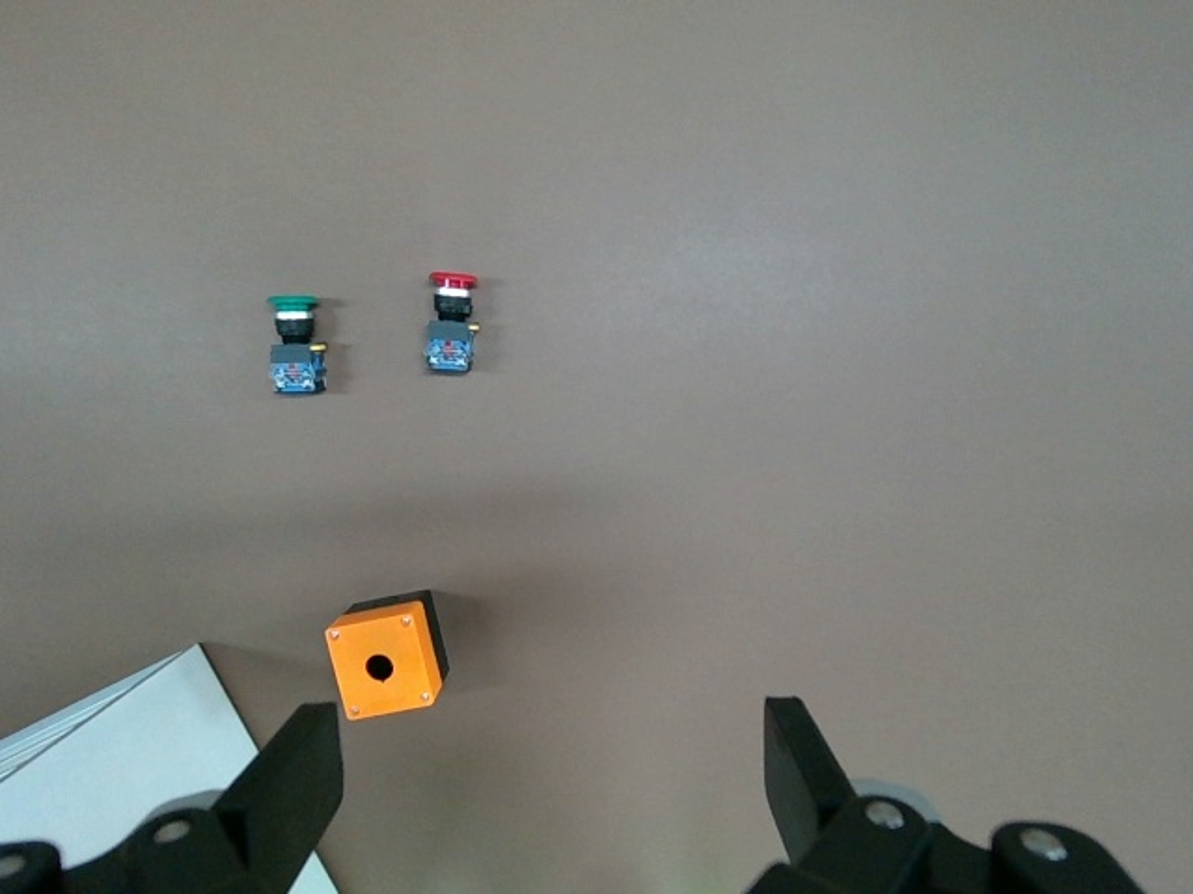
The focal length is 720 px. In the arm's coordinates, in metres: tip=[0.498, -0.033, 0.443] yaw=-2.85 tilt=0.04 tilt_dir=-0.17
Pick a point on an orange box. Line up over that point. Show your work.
Orange box: pixel (386, 650)
Spot straight below the gripper: (599, 467)
Error right in the picture ~ -0.168 m
Error up in the picture ~ -0.138 m
Picture right, in the arm's axes = (cos(yaw), sin(yaw)) = (cos(-2.85), sin(-2.85)) = (-0.958, -0.287)
Picture up, in the arm's axes = (-sin(yaw), cos(yaw)) = (0.287, -0.958)
Move = error right * picture right + error up * picture up = -0.168 * (-0.958, -0.287) + (-0.138) * (0.287, -0.958) = (0.121, 0.180) m
Goal = tip + move = (0.498, -0.033) + (0.121, 0.180) = (0.619, 0.147) m
Length of the move = sqrt(0.121**2 + 0.180**2) = 0.217 m
Already lined up (within 0.02 m)? 0.217 >= 0.02, so no
